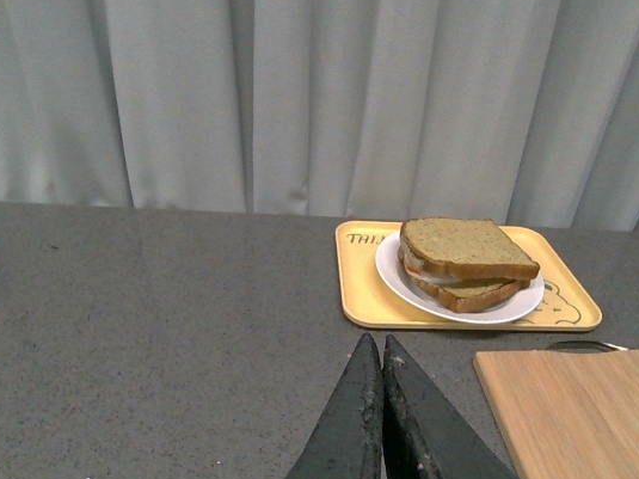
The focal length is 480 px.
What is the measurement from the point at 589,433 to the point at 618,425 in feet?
0.102

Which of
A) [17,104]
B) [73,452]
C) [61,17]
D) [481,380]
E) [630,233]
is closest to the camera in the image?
[73,452]

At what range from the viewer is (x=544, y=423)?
1.325ft

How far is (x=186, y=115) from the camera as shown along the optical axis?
0.666 metres

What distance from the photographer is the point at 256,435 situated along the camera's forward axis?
0.393 m

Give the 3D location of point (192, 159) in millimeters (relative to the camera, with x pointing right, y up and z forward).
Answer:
(-183, 115, 701)

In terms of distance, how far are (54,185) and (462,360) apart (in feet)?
2.077

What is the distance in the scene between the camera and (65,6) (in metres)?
0.598

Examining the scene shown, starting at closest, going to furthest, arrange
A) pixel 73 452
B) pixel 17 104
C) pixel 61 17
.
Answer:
pixel 73 452
pixel 61 17
pixel 17 104

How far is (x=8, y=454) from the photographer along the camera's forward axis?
36.7cm

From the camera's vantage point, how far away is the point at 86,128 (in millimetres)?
680

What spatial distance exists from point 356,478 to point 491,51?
2.171 feet

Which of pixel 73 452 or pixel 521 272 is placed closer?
pixel 73 452

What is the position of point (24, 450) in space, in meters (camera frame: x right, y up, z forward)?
(-0.234, -0.168, 0.371)

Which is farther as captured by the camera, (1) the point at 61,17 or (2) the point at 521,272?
(1) the point at 61,17

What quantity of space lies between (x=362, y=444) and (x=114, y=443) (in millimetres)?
383

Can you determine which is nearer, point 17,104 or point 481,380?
point 481,380

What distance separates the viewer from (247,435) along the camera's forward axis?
393 mm

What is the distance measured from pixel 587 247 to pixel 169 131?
641 millimetres

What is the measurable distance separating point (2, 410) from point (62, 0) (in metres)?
0.477

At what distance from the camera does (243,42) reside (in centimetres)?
63.2

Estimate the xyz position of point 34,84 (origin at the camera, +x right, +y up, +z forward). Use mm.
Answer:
(-372, 202, 633)

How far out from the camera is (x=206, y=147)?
69.2 cm
